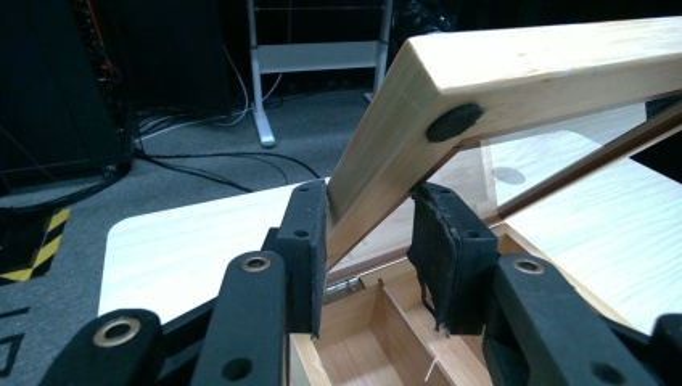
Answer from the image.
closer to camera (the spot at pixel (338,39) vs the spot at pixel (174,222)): The spot at pixel (174,222).
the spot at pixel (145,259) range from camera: 0.37 m.
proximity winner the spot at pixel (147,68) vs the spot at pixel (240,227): The spot at pixel (240,227).
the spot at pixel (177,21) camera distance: 1.60 m.
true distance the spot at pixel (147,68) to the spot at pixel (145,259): 1.77 m.
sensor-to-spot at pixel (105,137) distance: 1.40 m.
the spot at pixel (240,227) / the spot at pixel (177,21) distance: 1.57 m.
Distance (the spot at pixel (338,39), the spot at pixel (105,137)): 1.28 m.
